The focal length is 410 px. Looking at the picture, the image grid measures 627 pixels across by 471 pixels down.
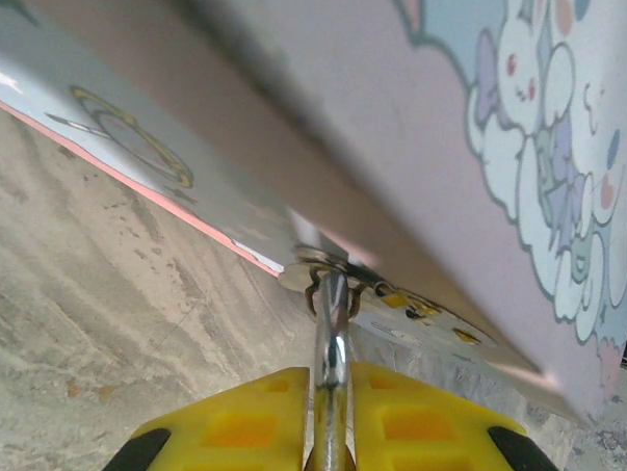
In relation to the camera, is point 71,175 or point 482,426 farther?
point 71,175

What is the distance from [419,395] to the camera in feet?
0.235

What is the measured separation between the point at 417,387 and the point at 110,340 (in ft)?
0.238

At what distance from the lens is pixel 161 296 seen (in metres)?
0.106

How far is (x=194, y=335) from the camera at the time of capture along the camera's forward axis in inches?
4.50

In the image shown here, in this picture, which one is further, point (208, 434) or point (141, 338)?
point (141, 338)

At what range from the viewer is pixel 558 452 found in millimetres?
435

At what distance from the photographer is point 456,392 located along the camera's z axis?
0.771 feet

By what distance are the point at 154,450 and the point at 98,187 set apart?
0.059 meters

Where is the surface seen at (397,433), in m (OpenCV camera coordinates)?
(0.014, 0.032, 0.066)

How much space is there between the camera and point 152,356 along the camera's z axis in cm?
10.7

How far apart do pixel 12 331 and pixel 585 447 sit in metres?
0.672

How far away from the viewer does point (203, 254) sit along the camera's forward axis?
0.365 ft

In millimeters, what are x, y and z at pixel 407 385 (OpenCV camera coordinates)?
(17, 28, 76)

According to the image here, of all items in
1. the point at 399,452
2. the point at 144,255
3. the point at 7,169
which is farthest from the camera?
the point at 144,255

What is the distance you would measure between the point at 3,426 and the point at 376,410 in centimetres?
8.0

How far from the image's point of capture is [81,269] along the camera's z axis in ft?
0.302
